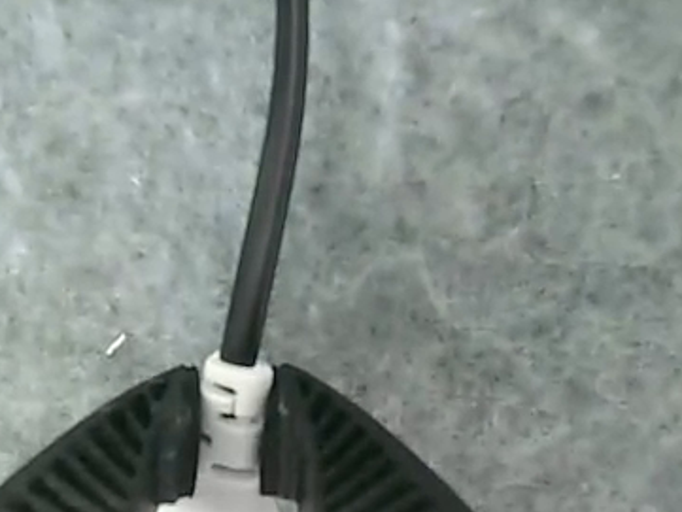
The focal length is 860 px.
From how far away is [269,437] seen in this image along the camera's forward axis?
12.2 centimetres

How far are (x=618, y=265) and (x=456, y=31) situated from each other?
0.045 metres

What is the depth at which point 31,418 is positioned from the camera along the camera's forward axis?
137 mm

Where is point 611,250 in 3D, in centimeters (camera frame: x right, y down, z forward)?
(4.2, -0.1, 14.0)

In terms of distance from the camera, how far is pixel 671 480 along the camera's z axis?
0.149 metres

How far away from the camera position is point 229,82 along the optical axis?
13.0cm

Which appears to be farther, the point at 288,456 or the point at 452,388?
the point at 452,388

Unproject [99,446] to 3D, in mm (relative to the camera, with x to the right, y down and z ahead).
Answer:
(-30, 24, 106)

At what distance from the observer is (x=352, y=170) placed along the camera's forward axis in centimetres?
13.3

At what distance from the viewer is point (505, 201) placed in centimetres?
13.7

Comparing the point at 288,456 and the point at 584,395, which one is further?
the point at 584,395

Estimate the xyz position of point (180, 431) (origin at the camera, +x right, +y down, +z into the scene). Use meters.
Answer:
(-0.021, 0.023, 0.113)

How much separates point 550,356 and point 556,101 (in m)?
0.041

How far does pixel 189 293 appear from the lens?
135 millimetres

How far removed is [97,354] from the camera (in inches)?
5.34

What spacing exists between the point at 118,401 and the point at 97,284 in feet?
0.082

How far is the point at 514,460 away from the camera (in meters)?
0.145

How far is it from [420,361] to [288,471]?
0.112ft

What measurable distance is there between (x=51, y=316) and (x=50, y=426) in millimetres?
19

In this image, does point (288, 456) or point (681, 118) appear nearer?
point (288, 456)

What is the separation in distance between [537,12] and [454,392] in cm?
6.1
